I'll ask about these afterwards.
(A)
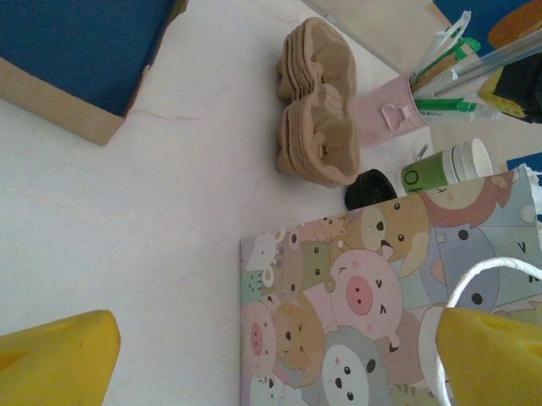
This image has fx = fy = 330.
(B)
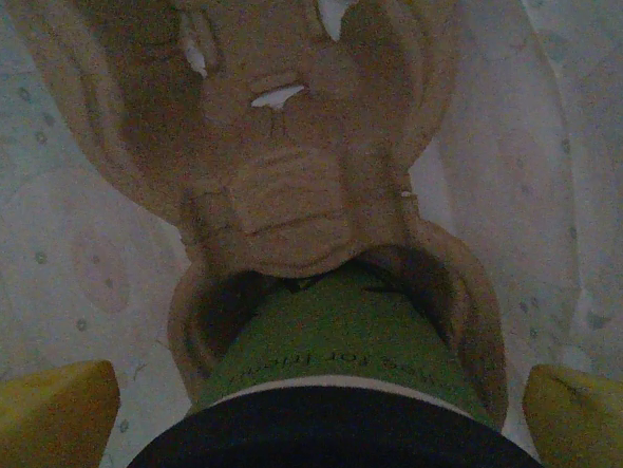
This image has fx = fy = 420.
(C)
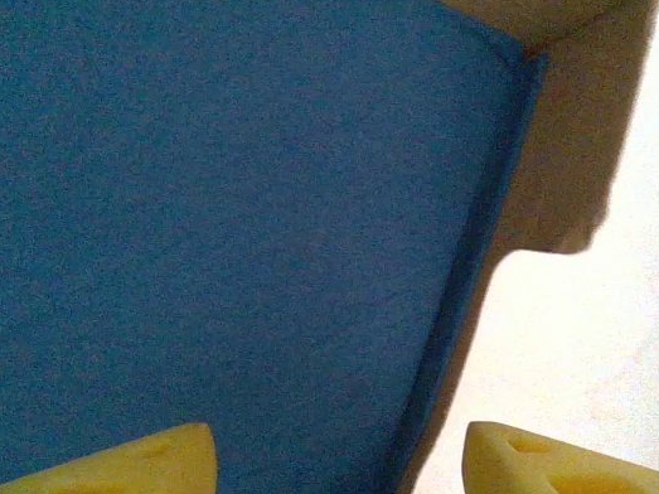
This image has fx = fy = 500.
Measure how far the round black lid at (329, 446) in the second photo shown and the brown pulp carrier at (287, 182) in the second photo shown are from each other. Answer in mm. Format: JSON {"value_mm": 76}
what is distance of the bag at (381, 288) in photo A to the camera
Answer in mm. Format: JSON {"value_mm": 225}
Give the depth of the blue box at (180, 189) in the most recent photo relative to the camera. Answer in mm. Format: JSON {"value_mm": 136}
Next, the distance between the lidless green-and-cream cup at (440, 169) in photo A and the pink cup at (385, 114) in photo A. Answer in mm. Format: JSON {"value_mm": 147}
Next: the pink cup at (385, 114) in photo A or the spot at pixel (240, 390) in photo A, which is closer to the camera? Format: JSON {"value": "spot at pixel (240, 390) in photo A"}
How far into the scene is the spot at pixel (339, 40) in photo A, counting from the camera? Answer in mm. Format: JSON {"value_mm": 448}
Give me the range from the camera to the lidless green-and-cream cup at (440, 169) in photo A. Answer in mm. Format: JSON {"value_mm": 566}
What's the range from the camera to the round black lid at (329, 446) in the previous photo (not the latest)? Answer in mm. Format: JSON {"value_mm": 57}
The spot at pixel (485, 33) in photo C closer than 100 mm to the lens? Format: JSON {"value": false}
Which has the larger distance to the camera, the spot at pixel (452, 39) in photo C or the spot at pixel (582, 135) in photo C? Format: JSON {"value": "spot at pixel (452, 39) in photo C"}
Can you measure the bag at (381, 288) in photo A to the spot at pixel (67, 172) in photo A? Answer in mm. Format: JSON {"value_mm": 259}
